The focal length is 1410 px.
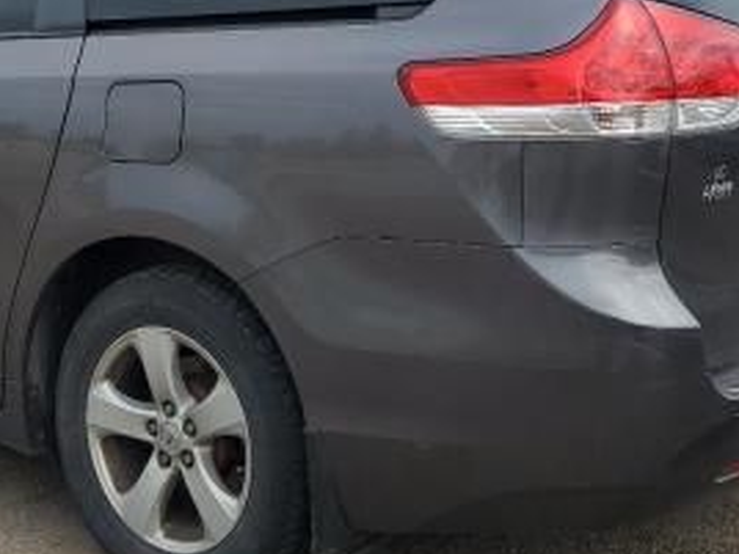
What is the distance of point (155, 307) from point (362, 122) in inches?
27.1

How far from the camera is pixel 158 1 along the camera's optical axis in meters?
3.13

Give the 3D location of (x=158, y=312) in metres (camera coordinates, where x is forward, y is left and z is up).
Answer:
(3.09, 0.46, -0.08)

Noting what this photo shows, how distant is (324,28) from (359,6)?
0.28ft

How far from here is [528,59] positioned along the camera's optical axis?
8.49 ft

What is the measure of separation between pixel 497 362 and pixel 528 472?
0.23m

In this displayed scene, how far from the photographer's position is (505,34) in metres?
2.62

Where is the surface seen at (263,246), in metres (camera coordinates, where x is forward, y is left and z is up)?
(2.86, 0.22, 0.06)

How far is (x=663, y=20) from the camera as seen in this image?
264cm

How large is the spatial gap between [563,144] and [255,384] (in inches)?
32.9

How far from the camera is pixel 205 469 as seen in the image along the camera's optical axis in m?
3.10

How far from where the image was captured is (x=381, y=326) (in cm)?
275

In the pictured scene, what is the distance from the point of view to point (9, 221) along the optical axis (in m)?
3.34

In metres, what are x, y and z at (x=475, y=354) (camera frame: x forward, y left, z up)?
(2.67, -0.19, -0.14)

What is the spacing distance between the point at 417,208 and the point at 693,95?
1.78 feet

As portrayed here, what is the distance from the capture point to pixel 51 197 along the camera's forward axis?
10.6ft

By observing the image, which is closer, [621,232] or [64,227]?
[621,232]

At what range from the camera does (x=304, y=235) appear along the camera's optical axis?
9.22ft

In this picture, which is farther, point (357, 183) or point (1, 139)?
point (1, 139)

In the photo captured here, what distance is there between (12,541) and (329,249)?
1343 millimetres

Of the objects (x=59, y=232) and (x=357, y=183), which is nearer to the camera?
(x=357, y=183)
